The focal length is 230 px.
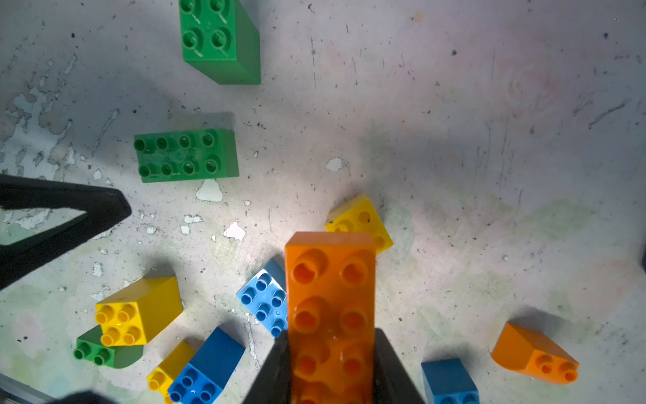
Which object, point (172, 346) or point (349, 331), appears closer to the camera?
point (349, 331)

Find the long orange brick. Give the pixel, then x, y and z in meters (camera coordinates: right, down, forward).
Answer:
(331, 279), at (0.002, 0.022, 0.077)

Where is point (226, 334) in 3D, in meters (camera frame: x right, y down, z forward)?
(-0.088, 0.102, 0.200)

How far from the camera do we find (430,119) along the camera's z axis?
16.5 centimetres

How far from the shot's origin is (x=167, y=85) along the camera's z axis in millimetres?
173

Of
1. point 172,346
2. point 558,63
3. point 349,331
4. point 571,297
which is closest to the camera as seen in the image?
point 349,331

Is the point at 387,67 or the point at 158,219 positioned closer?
the point at 387,67

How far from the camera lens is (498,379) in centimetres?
19.1

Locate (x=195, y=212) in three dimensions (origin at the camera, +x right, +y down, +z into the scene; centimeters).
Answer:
(-10.7, 0.3, 18.6)

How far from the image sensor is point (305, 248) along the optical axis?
7.6 centimetres

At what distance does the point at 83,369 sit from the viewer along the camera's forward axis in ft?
0.71

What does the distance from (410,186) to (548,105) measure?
0.11 metres

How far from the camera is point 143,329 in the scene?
161 millimetres

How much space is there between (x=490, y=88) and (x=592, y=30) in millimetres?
70

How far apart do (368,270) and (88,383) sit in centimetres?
31.4

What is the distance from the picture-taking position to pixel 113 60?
17.2 centimetres

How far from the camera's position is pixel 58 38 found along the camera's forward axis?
6.79 inches

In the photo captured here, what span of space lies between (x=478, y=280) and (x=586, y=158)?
110mm
